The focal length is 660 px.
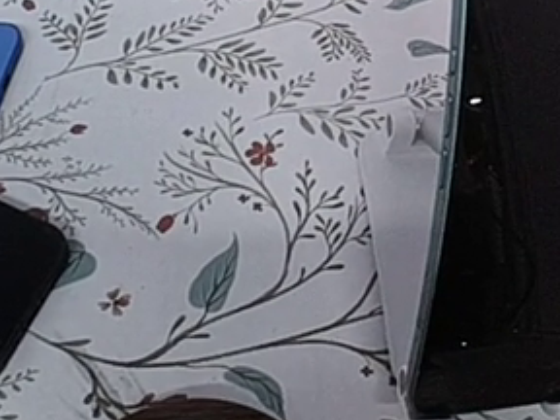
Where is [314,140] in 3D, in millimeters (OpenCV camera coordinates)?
(15, -29, 284)

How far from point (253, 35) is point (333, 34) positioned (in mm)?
39

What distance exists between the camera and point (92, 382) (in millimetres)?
223

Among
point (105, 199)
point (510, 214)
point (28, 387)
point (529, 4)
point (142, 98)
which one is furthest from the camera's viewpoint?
point (142, 98)

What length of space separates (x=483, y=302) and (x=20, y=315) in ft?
0.519

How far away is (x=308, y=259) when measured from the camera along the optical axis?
256 mm

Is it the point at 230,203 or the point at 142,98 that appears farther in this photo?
the point at 142,98

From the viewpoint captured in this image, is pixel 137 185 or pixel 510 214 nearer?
pixel 510 214

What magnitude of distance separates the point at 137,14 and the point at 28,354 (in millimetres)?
177

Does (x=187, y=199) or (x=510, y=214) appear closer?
(x=510, y=214)

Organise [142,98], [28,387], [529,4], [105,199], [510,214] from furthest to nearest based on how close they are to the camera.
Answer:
[142,98], [105,199], [28,387], [510,214], [529,4]

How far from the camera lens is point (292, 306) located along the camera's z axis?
0.804 feet

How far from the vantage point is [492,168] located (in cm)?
16.8

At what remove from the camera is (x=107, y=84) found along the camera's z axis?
29.0 centimetres

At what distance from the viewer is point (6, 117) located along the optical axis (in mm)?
276

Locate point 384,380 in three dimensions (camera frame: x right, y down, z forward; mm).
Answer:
(39, 61, 234)

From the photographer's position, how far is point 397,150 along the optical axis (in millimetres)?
268

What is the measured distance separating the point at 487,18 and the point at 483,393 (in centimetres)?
11.7

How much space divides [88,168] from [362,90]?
12.8 cm

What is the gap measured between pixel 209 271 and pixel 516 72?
138 millimetres

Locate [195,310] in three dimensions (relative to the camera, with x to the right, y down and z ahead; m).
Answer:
(-0.031, 0.037, 0.241)

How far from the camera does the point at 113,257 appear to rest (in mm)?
248

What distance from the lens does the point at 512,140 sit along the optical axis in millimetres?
166
